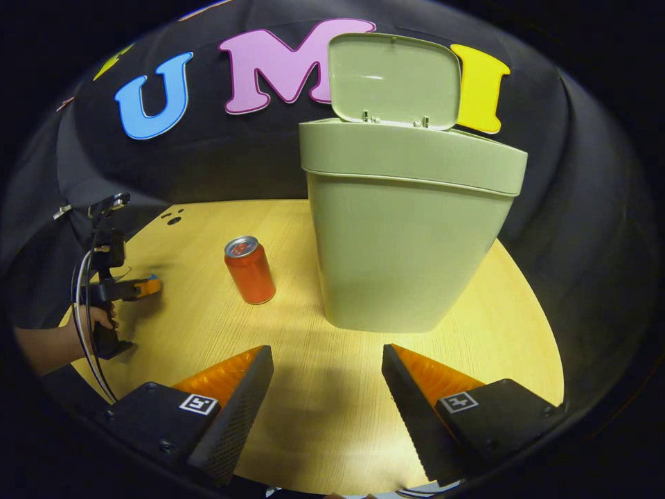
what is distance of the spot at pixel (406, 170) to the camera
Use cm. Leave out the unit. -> 14.0
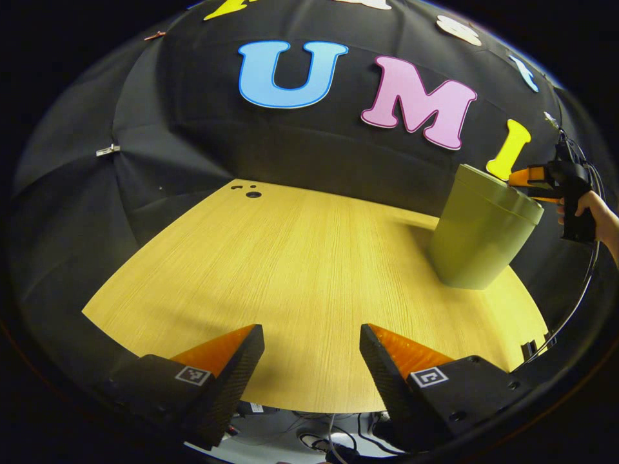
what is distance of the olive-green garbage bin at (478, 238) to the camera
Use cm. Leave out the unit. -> 31.2
